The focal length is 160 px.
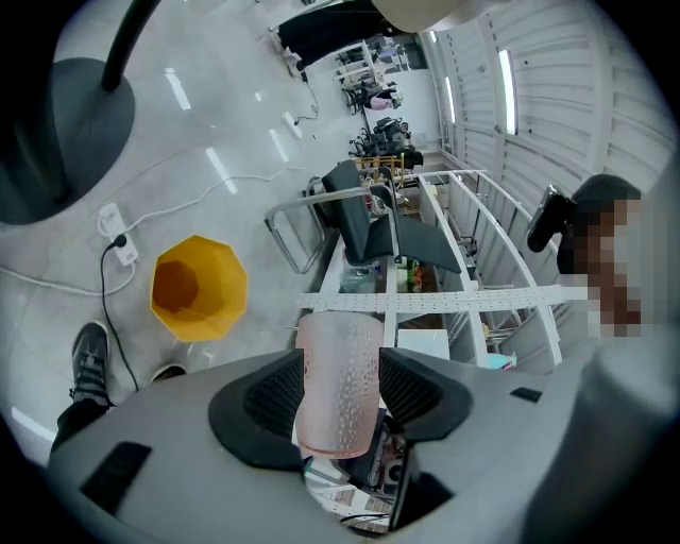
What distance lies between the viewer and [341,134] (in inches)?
84.14

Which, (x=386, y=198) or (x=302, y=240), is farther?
(x=302, y=240)

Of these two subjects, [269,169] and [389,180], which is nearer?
[269,169]

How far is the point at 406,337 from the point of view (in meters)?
0.726

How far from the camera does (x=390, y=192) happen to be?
52.8cm

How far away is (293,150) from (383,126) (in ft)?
14.291

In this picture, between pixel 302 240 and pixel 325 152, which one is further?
pixel 325 152

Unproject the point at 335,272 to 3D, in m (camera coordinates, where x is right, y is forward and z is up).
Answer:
(-0.045, 1.164, -0.018)

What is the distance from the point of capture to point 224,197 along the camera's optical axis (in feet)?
1.844

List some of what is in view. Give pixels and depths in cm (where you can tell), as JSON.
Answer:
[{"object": "bin", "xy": [199, 288], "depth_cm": 43.6}, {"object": "cup", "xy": [338, 381]}]

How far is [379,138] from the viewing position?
2.468 meters

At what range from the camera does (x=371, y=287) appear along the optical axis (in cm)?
119.6

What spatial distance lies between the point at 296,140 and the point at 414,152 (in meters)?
2.034

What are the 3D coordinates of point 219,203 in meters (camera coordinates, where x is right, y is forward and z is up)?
(-0.506, 0.543, 0.277)

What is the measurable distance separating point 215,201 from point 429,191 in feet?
6.229

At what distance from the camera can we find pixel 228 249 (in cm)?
34.3

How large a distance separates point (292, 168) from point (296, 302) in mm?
941

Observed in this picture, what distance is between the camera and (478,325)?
1.947 ft
